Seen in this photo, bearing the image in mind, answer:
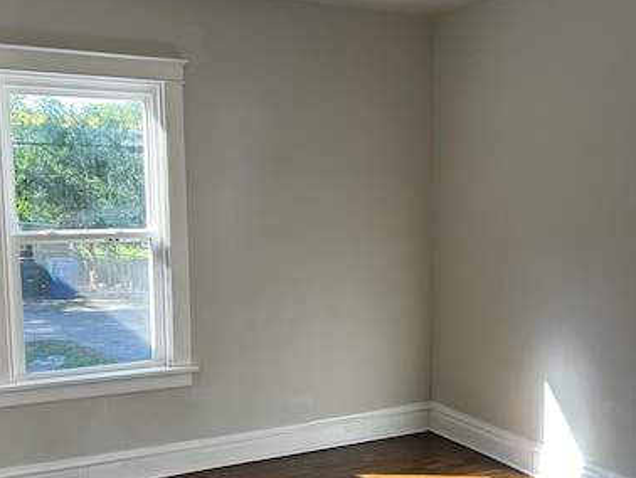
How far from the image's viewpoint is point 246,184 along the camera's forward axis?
419 cm

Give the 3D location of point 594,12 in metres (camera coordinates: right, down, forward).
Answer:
(1.29, -1.05, 3.60)

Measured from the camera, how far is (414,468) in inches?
163

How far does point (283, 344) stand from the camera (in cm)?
435

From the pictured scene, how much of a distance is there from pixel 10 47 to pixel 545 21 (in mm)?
2556

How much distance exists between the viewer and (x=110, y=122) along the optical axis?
155 inches

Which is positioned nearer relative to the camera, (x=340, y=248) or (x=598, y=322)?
(x=598, y=322)

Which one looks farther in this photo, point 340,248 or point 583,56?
point 340,248

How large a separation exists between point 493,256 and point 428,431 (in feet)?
4.16

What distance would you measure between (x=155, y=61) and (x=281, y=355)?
1.71 meters

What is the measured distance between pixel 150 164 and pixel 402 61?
1618 mm

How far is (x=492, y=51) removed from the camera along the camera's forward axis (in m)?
4.23

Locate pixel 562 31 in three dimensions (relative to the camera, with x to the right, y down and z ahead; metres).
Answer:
(1.19, -1.01, 3.78)

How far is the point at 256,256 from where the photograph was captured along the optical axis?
4249 mm

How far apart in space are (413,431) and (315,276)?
1.21 m

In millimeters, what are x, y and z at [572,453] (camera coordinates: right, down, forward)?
(1284, 1079, 3759)

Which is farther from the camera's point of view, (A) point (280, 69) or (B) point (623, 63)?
(A) point (280, 69)

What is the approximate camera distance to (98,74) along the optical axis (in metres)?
3.81

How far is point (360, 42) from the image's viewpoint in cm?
446

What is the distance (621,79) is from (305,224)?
1.81 m

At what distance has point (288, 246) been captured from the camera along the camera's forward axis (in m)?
4.33
